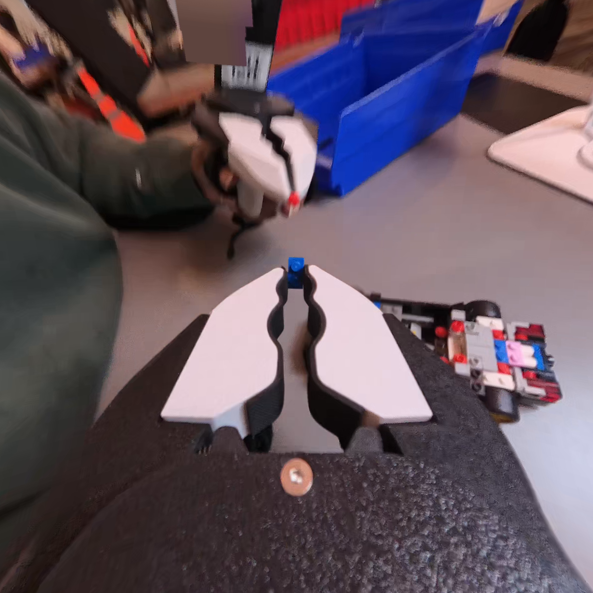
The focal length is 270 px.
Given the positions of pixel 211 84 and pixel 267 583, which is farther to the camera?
pixel 211 84

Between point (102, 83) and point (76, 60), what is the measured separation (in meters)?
3.47

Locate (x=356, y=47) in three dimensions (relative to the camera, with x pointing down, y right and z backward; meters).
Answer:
(-0.429, 0.104, -0.450)

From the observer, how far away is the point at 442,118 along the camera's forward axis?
38.5 centimetres

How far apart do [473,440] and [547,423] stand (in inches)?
6.40

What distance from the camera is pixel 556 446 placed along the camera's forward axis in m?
0.16

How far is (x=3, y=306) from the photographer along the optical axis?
0.20 metres

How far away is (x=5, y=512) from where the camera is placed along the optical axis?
168mm

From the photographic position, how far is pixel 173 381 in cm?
7.2

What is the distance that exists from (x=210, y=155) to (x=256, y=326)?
0.19 meters

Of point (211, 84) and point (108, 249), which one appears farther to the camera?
point (211, 84)

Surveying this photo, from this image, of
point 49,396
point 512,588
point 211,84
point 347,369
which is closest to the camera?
point 512,588

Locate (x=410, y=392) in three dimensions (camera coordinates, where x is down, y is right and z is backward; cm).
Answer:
(2.4, 2.9, -7.0)

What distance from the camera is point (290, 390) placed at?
0.21 metres

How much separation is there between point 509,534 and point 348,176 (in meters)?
0.34

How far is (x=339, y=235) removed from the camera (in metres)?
0.30

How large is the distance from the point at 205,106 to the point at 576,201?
1.159ft

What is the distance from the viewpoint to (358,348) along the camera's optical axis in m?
0.08

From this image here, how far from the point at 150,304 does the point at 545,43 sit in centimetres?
280.6

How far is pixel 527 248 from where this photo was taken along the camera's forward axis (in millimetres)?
242

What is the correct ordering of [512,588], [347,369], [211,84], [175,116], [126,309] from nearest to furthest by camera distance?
[512,588]
[347,369]
[126,309]
[211,84]
[175,116]

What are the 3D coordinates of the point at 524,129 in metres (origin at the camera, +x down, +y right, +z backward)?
(-0.223, 0.304, -0.352)

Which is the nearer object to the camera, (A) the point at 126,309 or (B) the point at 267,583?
(B) the point at 267,583
